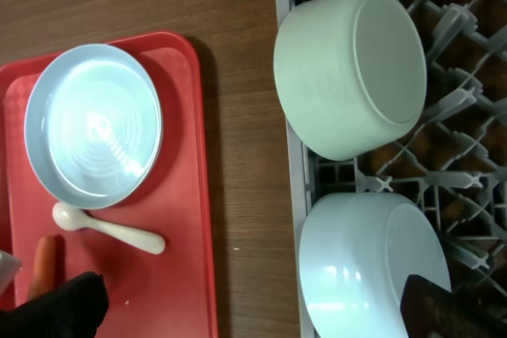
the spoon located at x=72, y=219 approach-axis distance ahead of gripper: 23.9 centimeters
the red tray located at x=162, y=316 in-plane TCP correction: Left by 10.0 centimeters, then down by 21.8 centimeters
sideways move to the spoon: Left by 21.2 centimeters
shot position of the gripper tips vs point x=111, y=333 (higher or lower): Higher
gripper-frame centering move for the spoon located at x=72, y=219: Left by 21.2 centimeters, then down by 13.0 centimeters
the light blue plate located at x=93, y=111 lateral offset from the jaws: Left by 18.7 centimeters
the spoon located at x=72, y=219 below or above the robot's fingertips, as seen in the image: Above
